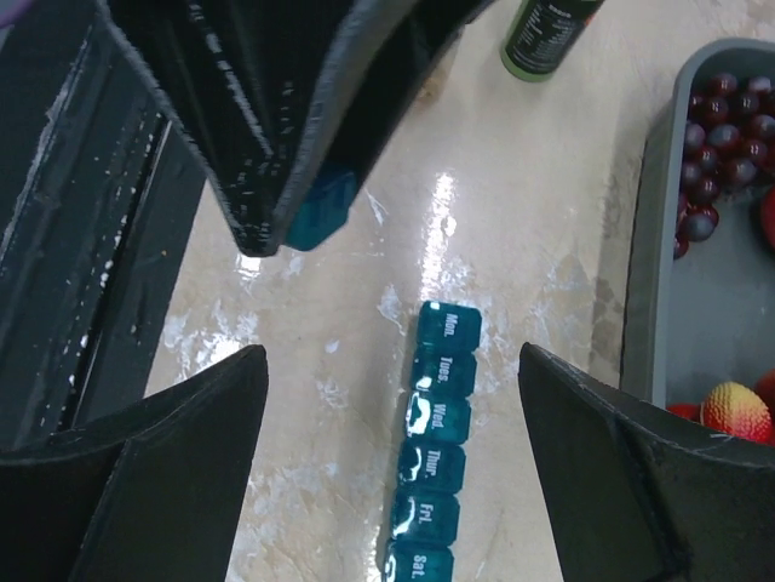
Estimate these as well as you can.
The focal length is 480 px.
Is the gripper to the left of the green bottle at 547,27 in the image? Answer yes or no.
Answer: yes
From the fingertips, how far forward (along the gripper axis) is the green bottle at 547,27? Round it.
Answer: 0.27 metres
